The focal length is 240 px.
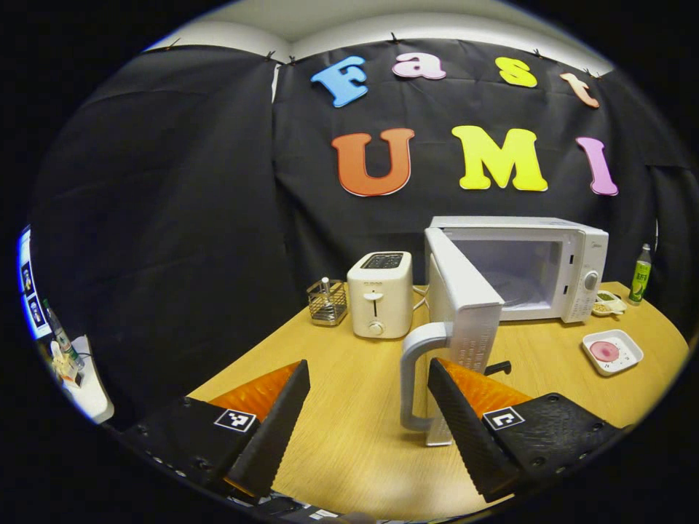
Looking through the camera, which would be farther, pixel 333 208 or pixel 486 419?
pixel 333 208

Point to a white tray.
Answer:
(628, 342)

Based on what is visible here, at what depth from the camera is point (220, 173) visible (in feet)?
2.135

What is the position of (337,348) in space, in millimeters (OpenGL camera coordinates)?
(-27, -194, -430)

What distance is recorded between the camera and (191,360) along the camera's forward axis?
0.611 meters

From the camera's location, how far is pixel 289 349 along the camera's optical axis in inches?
17.35

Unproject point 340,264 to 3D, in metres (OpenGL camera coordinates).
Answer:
(-0.035, -0.011, -0.880)

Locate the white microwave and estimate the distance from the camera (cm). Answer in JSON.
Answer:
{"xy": [565, 262], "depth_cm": 31.7}

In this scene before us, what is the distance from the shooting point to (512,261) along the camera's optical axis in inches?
19.73

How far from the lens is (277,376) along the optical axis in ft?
0.389

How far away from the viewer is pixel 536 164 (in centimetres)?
55.9

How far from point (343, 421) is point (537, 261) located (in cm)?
57.5

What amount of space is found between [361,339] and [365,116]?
0.844 m

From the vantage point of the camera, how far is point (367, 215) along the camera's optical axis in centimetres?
79.8

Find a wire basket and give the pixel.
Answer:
[328,300]

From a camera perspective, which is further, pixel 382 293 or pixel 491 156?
pixel 491 156

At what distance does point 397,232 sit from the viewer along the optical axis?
77.9 centimetres

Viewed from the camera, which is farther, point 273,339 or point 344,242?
point 344,242

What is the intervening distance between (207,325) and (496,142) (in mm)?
1242

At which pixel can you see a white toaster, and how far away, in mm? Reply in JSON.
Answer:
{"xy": [380, 292], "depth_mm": 412}

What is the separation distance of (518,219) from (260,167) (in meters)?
0.853
